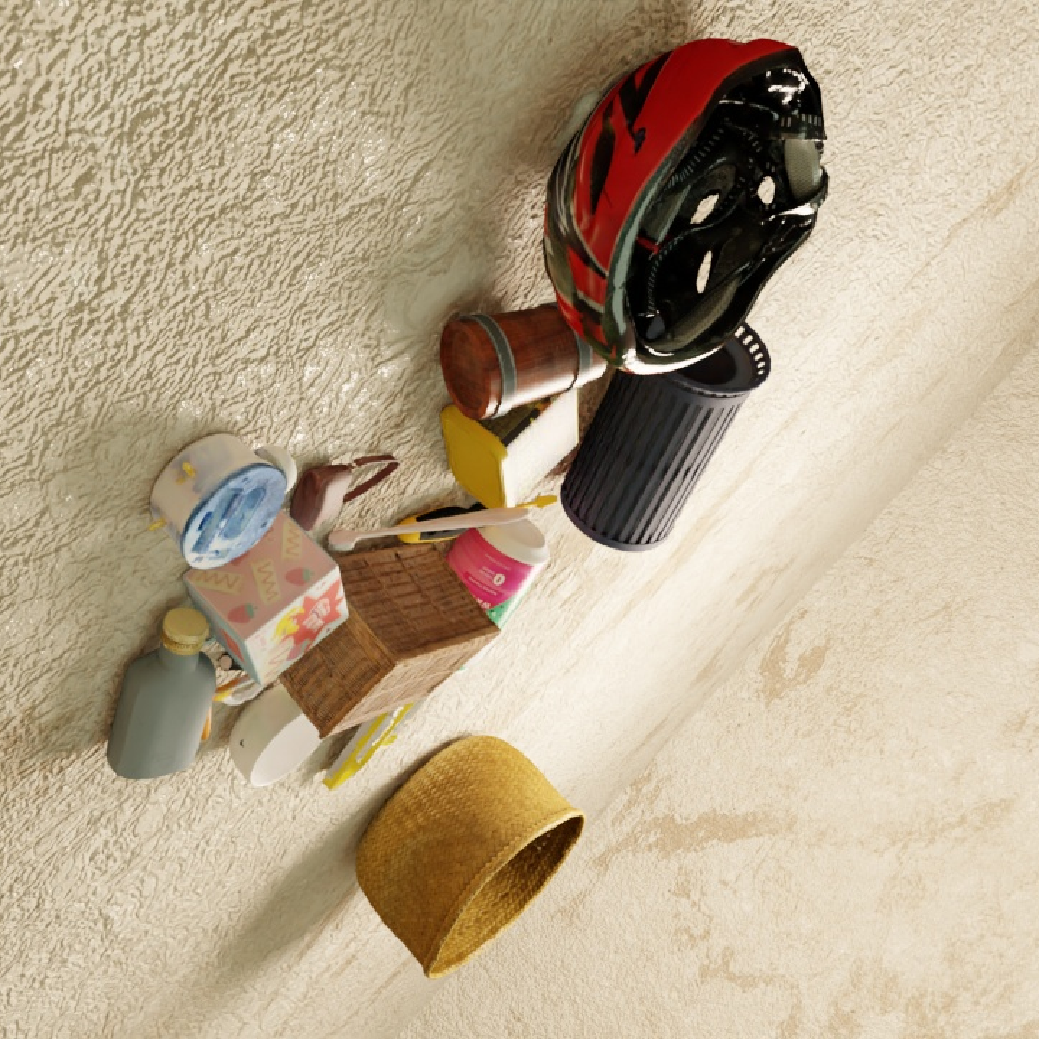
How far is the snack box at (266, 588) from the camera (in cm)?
103.4
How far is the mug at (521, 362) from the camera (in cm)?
105.8
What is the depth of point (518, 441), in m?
1.13
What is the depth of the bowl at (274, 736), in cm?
125.3
